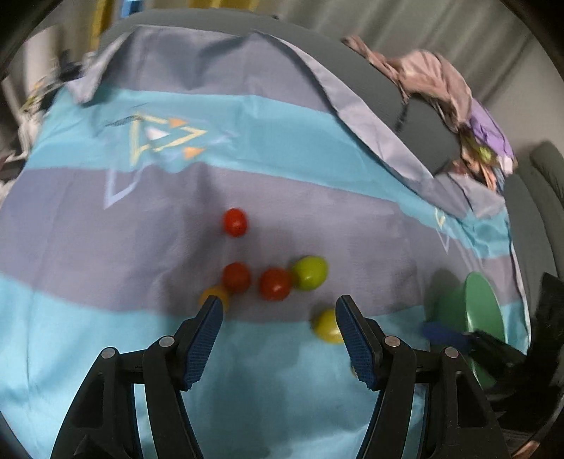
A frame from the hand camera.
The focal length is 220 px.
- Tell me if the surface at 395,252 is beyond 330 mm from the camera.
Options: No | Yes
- No
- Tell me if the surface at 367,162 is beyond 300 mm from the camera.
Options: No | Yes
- Yes
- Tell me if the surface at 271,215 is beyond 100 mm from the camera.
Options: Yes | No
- Yes
